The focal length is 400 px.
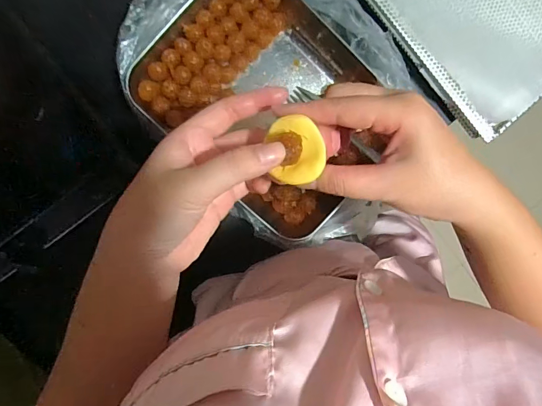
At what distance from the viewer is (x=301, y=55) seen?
1.507 ft

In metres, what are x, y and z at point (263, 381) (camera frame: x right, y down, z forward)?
(-0.003, 0.080, 0.178)

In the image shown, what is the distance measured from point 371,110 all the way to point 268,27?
0.846ft

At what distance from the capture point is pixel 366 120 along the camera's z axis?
240 mm

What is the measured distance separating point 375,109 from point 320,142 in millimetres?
38

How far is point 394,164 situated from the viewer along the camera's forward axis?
239 mm

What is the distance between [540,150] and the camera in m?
1.431

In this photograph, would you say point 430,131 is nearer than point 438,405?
No

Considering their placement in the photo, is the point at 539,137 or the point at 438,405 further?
the point at 539,137

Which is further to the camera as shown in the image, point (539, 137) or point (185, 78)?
point (539, 137)

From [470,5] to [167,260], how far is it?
436mm

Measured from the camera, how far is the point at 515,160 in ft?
4.932

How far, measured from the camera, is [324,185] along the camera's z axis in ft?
0.832

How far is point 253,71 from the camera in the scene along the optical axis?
46.0 cm

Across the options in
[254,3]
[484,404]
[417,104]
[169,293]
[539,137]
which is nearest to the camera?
[484,404]

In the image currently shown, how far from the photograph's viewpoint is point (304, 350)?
19.9 centimetres

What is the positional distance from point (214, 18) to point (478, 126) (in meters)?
0.313

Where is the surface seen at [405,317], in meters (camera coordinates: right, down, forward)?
(0.069, 0.059, 0.201)

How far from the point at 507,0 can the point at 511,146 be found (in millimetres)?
1229

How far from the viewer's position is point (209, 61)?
44.1 cm

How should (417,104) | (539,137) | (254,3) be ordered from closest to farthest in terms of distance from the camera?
(417,104) → (254,3) → (539,137)

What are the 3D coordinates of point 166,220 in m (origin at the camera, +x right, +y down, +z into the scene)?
(-0.060, 0.010, 0.239)

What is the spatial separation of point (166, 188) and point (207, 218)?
5.2cm
